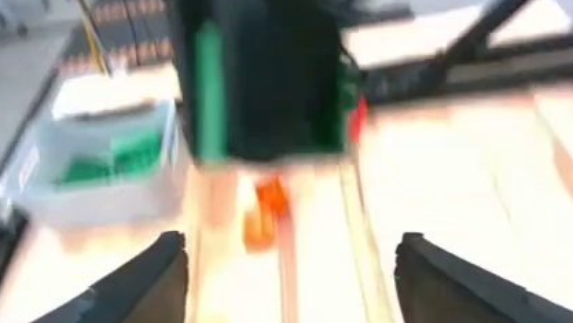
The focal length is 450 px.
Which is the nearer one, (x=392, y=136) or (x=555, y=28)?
(x=392, y=136)

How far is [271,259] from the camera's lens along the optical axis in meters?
0.448

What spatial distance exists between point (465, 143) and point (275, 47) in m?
0.467

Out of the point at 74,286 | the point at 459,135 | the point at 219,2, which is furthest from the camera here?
the point at 459,135

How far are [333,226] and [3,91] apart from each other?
2630mm

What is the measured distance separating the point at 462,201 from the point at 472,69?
195mm

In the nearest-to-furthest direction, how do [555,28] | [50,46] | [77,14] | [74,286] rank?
[74,286] < [555,28] < [50,46] < [77,14]

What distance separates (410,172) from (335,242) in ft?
0.391

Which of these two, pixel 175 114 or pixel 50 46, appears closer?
pixel 175 114

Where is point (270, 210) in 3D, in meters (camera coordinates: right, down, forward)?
(-0.018, 0.052, 0.470)

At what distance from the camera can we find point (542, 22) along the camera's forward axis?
623 millimetres

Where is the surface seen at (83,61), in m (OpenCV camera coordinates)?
(-1.180, -0.582, 2.506)

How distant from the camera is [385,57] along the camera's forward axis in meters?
0.634

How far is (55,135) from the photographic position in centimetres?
55.5

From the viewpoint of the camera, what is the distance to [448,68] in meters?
0.537

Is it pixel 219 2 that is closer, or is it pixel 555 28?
pixel 219 2

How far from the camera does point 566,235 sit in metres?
0.418

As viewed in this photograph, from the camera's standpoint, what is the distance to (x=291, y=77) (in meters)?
0.093

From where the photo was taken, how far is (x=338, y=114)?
9.8 centimetres

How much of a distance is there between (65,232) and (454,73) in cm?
51.2

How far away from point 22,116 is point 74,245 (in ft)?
6.859

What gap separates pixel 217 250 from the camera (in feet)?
1.523

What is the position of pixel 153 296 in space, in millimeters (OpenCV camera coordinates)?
(-23, 23, 74)
